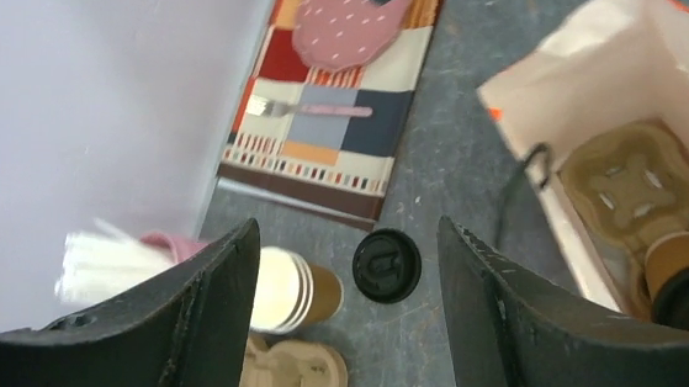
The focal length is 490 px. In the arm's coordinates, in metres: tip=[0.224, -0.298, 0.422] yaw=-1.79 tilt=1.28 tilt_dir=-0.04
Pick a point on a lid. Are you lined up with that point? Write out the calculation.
Lid: at (386, 263)
Where the gripper would land if lowered vertically: (567, 306)
Offset right in the picture ≈ -0.189 m
Offset up in the picture ≈ 0.057 m
Picture right, in the arm's axes = (cos(yaw), sin(yaw)) = (cos(-1.79), sin(-1.79)) = (-0.217, -0.976)
Picture up, in the arm's axes = (-sin(yaw), cos(yaw)) = (0.976, -0.217)
Move = offset right · picture right + offset up · picture up = -0.189 · (-0.217, -0.976) + 0.057 · (0.976, -0.217) = (0.097, 0.172) m
Goal = tip + move = (0.224, -0.298) + (0.097, 0.172) = (0.321, -0.126) m
Length of the move = √(0.097² + 0.172²) = 0.197 m
Lined up (within 0.02 m)? 0.197 ≥ 0.02, so no
